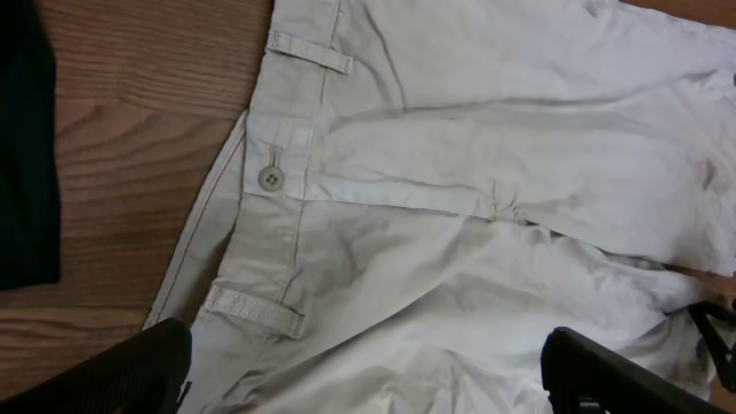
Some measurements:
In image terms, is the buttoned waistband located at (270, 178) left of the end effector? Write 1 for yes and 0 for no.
1

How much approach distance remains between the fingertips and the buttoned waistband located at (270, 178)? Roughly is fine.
About 17 cm

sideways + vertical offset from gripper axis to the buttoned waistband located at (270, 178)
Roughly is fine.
Left: 7 cm, down: 2 cm

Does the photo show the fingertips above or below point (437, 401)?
Above

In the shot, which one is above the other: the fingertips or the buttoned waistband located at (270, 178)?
The buttoned waistband located at (270, 178)

